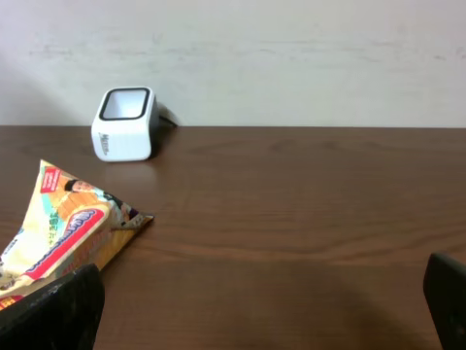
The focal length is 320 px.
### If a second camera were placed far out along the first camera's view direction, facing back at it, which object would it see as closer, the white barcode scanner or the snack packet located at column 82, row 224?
The white barcode scanner

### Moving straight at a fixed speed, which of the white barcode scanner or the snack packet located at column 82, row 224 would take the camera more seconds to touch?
The white barcode scanner

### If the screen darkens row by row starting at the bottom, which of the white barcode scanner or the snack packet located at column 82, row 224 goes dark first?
The snack packet

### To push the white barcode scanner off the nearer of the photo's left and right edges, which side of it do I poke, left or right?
Right

